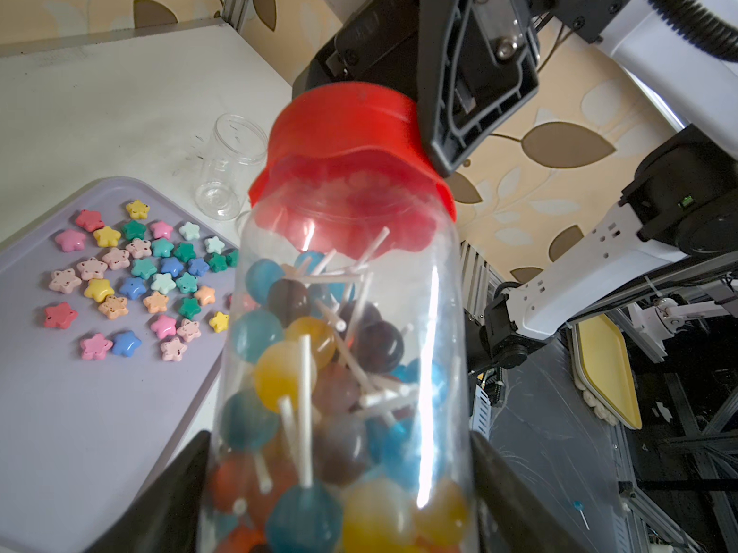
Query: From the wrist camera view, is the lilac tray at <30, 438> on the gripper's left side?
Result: Yep
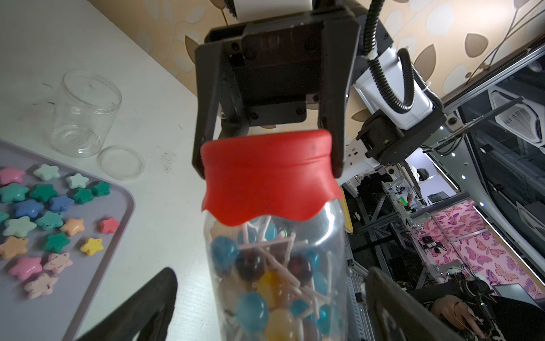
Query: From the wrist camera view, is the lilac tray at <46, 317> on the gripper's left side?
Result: Yep
